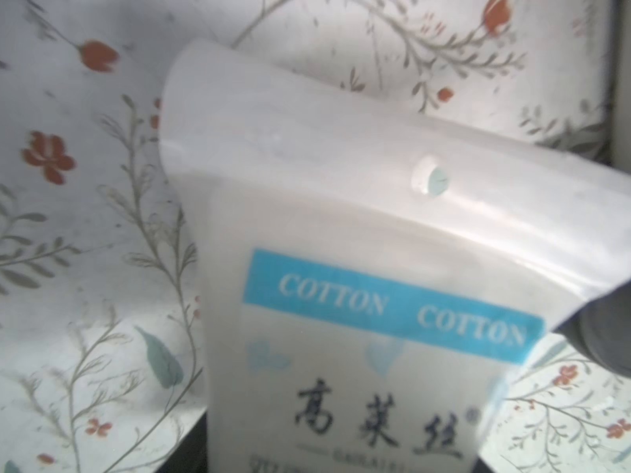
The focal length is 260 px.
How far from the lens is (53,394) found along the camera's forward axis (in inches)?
5.08

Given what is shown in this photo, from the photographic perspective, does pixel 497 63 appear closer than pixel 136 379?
Yes

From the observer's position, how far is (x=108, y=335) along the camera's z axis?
12.3 centimetres

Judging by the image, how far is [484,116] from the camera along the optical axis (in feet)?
0.356

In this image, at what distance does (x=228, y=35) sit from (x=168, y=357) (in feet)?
0.431

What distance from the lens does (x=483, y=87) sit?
0.345 feet

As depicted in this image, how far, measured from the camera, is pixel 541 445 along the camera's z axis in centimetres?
17.3

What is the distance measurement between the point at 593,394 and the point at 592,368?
0.022 meters

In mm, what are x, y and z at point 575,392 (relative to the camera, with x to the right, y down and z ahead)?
(163, 91, 162)

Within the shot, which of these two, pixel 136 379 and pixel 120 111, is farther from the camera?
pixel 136 379

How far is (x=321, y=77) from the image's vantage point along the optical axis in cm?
9.9

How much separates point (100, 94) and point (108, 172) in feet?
0.083

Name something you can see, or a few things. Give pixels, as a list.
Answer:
- white cotton pad packet [351, 266]

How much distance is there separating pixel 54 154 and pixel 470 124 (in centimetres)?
16.1

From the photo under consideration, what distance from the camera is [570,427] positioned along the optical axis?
0.171m

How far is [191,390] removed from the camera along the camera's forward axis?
136 millimetres

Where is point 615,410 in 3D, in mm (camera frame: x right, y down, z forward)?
(198, 107, 170)
